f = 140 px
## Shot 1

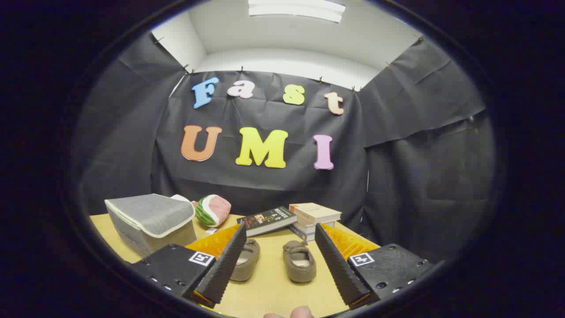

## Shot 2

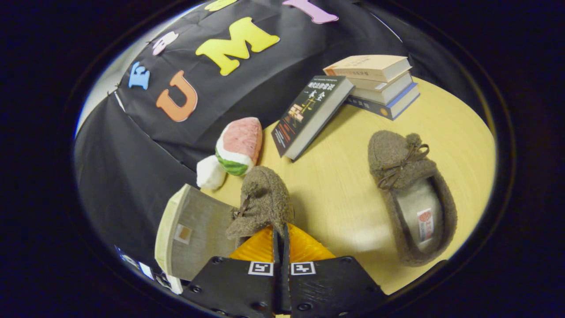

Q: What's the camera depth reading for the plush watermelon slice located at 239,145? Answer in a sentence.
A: It's about 0.417 metres away.
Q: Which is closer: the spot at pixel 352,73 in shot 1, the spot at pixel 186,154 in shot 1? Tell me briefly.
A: Closer: the spot at pixel 186,154 in shot 1
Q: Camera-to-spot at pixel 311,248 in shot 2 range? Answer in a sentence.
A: The depth is 0.088 metres.
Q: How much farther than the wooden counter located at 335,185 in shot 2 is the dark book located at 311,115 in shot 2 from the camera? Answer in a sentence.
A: I'd say 0.065 metres.
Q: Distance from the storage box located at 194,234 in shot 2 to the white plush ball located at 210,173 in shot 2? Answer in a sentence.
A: I'd say 0.335 metres.
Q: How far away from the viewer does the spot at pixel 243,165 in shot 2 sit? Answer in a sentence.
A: That's 0.395 metres.
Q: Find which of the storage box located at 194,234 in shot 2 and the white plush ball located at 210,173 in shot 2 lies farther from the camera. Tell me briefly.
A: the white plush ball
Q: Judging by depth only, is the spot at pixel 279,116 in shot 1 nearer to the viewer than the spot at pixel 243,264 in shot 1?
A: no
